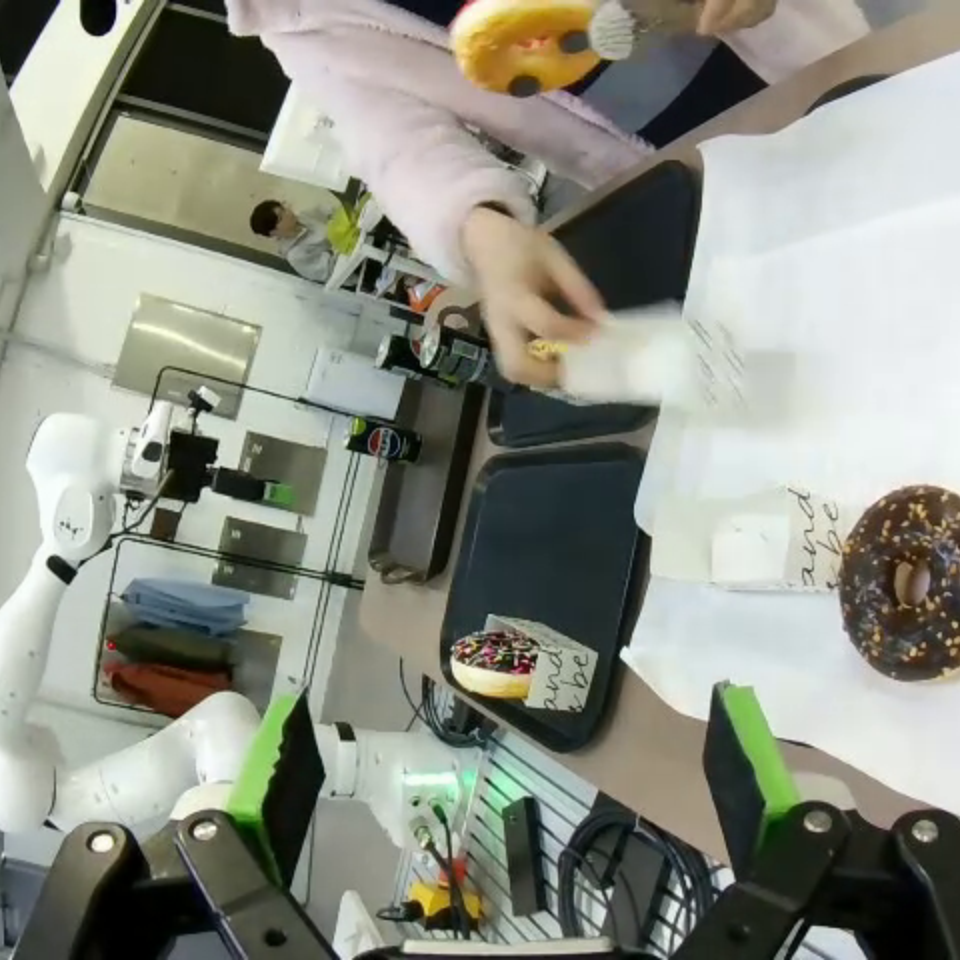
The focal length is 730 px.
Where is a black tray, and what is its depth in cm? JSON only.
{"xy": [553, 545], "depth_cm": 64.6}
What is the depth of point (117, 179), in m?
3.811
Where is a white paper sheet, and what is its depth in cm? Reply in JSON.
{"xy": [899, 245], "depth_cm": 34.6}
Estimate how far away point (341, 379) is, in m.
3.938
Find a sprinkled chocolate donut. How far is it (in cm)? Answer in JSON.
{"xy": [495, 661], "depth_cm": 54.5}
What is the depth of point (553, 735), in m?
0.585
